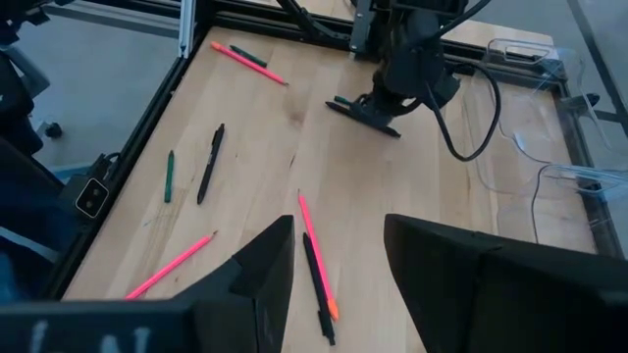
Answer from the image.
Is the tool center point of the end effector to the right of the bright pink stick near (206, 239)? Yes or no?

Yes

On the image's horizontal axis, does the bright pink stick near (206, 239) fall left or right of the black pencil near (324, 313)?

left

If you start at the black pencil near (324, 313) and move toward the bright pink stick near (206, 239) in the picture, do you go down or up?

up

